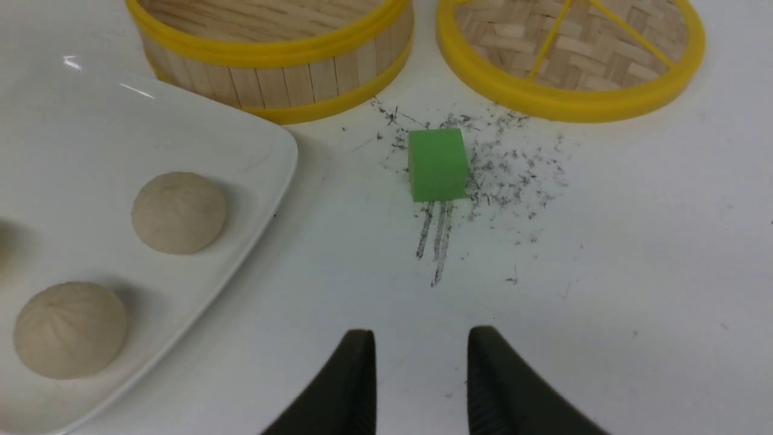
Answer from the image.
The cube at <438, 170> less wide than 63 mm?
Yes.
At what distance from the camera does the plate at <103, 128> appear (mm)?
Estimated at 399 mm.
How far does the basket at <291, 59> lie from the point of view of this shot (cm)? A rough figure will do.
Maybe 37 cm.
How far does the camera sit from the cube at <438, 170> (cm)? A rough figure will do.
34 cm from the camera.
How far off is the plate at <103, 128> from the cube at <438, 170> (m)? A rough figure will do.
Estimated: 0.25 m.
